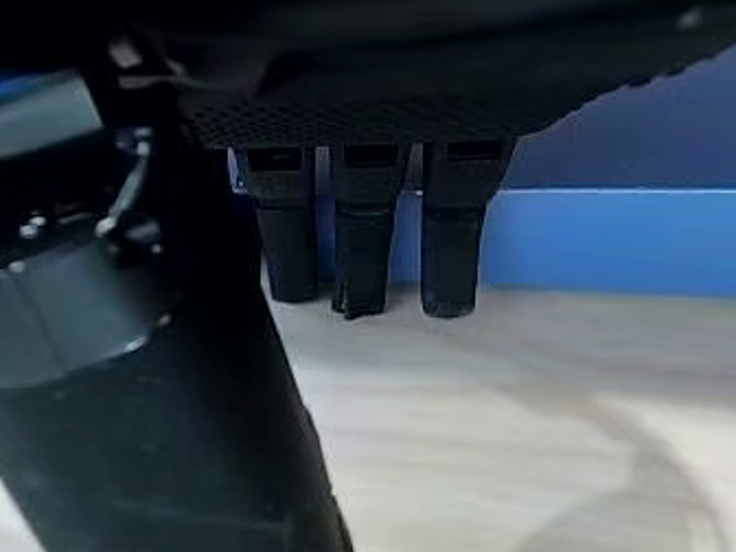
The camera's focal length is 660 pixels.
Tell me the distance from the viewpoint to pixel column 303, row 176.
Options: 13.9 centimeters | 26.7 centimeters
13.9 centimeters
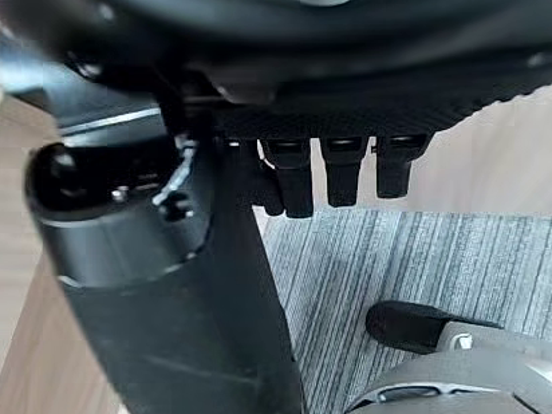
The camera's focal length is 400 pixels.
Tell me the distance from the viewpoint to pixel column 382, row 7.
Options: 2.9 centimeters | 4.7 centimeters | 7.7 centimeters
4.7 centimeters
